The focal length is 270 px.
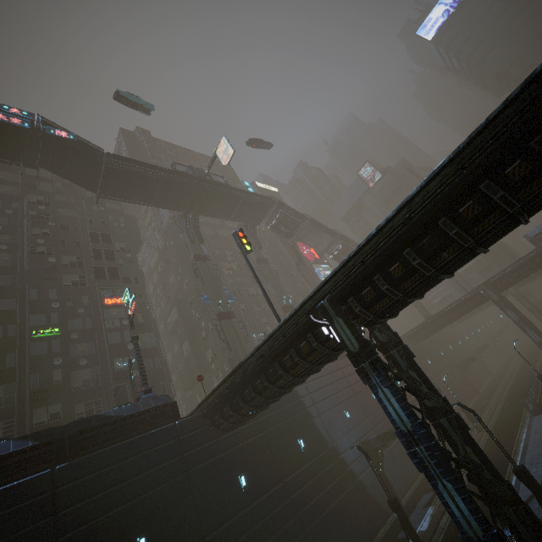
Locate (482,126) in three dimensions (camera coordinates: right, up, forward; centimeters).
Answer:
(531, 363, 681)

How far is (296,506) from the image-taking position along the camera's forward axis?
17.7 m

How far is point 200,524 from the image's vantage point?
581 inches

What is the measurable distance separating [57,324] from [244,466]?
22.1 meters

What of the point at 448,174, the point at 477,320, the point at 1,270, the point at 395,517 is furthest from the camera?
the point at 477,320

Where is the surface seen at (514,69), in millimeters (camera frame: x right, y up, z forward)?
(47617, 39502, 53000)

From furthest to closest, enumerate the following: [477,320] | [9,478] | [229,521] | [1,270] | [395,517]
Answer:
1. [477,320]
2. [1,270]
3. [395,517]
4. [229,521]
5. [9,478]

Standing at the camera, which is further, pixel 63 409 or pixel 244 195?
pixel 244 195

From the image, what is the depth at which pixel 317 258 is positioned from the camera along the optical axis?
2650 inches

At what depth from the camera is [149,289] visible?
176 feet

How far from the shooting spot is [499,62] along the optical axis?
5431 cm

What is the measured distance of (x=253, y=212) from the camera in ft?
144

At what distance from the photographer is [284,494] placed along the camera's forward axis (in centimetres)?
1775

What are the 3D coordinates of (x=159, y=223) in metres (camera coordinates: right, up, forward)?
(-20.14, 8.65, 49.00)

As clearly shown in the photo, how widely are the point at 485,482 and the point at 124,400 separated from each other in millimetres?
26771

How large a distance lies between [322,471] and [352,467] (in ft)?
10.4

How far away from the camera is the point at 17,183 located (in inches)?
1425

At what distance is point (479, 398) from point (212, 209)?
157 ft

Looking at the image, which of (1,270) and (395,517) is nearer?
(395,517)

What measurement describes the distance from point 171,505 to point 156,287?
134ft

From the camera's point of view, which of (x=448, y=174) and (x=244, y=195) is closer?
(x=448, y=174)

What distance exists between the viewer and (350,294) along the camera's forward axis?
10.5 meters

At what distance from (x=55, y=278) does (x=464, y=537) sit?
36.0 m
